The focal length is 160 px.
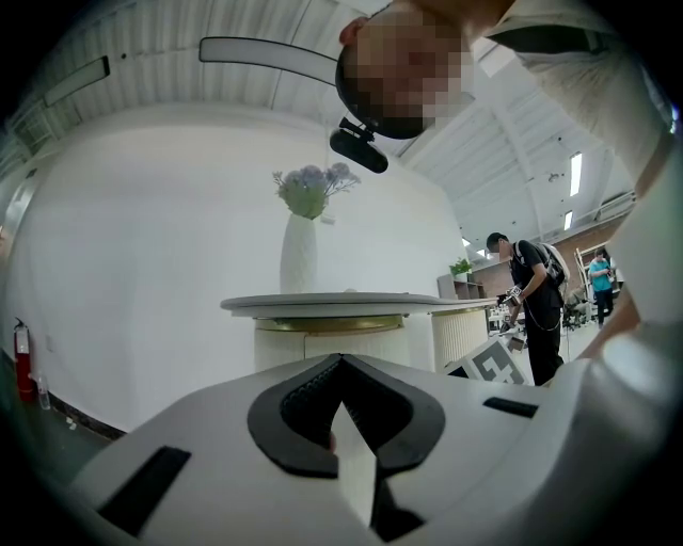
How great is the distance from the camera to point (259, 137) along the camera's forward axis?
909mm

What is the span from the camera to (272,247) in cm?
75.4

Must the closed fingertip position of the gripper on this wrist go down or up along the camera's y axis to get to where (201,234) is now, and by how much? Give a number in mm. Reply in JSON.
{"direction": "up", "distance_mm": 244}

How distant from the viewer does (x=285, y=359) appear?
250 millimetres

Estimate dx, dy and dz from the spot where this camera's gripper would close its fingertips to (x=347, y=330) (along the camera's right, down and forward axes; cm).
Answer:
(0.1, 3.7, 14.1)

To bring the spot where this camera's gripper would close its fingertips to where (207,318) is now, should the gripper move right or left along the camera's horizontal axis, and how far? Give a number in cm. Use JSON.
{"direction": "left", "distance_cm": 56.6}

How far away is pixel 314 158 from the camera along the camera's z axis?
106.8cm

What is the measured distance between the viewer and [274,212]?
0.808m

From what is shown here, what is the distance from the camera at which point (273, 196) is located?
0.831 metres

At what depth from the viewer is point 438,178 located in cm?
200.5

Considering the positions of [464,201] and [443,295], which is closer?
[443,295]

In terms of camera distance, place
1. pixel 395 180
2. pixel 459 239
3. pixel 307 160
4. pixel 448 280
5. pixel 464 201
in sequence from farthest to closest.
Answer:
pixel 464 201 > pixel 459 239 > pixel 395 180 > pixel 448 280 > pixel 307 160

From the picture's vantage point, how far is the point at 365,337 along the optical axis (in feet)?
0.852

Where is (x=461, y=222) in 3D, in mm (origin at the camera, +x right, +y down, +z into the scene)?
(2656, -1156, 3012)

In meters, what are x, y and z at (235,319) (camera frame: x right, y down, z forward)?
(-0.448, 0.191, 0.592)

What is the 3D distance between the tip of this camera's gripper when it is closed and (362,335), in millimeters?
159

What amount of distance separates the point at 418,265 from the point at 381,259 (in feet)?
1.331

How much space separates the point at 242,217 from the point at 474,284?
207.4 centimetres

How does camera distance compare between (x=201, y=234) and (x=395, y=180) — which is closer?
(x=201, y=234)

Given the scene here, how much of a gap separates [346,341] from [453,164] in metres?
2.693

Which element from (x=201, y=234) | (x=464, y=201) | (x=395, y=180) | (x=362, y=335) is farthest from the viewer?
(x=464, y=201)

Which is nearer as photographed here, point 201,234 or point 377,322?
point 377,322

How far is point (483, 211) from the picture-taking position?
257.4cm

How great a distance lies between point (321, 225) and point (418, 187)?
1539 millimetres

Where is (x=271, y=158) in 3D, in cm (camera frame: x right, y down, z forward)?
(-47.6, -78.5, 89.9)

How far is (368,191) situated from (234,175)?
972 mm

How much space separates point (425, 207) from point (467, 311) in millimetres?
1403
